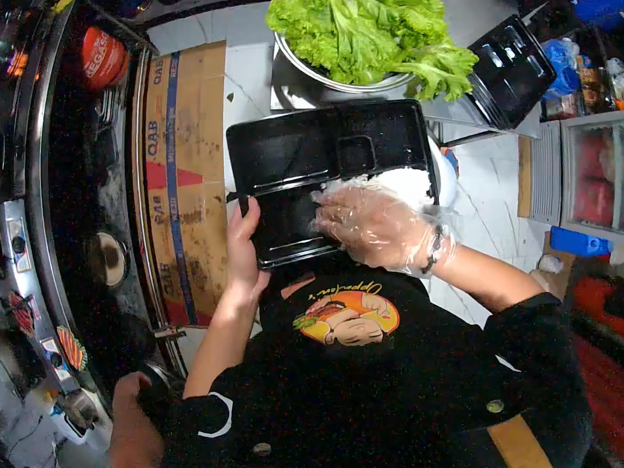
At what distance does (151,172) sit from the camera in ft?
4.08

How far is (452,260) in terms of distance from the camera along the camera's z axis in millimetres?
287

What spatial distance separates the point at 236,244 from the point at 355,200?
0.15m

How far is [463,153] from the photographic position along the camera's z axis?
1197 mm

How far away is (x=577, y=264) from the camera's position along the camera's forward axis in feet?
3.80

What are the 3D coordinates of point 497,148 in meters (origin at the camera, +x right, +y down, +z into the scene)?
(0.992, -0.463, 1.161)

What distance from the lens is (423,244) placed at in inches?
11.45

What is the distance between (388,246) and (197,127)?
1.27 meters

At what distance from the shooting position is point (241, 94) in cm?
117.6

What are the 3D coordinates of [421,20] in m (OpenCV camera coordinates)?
(0.166, -0.339, 0.302)

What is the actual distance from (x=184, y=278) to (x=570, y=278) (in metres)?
2.42

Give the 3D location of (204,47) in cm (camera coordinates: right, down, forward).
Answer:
(-58.0, -96.6, 108.7)

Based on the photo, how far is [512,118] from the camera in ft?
1.41

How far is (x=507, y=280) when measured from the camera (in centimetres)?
28.1

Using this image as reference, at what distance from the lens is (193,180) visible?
1.27m

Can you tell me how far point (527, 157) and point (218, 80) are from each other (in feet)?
5.76
